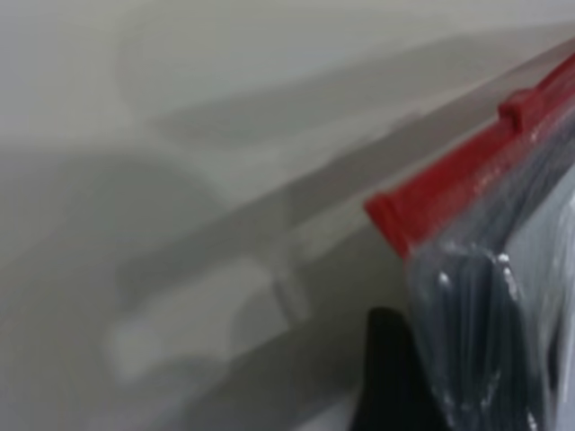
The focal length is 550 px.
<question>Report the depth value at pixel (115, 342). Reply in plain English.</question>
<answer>Pixel (115, 342) appears at a camera distance of 11.9 cm.</answer>
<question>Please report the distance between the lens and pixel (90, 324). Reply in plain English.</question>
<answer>Pixel (90, 324) sits 11.7 cm from the camera.</answer>
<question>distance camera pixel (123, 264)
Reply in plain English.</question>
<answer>Pixel (123, 264) sits 12.1 cm from the camera.</answer>
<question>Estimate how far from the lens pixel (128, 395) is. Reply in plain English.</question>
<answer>The image puts pixel (128, 395) at a depth of 12.0 cm.</answer>
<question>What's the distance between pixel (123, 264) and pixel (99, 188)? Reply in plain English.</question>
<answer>The vector from pixel (123, 264) to pixel (99, 188) has a length of 1.7 cm.</answer>
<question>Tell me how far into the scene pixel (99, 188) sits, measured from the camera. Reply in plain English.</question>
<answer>The image puts pixel (99, 188) at a depth of 12.0 cm.</answer>
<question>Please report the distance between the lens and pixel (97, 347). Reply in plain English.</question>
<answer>The estimated depth of pixel (97, 347) from the camera is 11.7 cm.</answer>
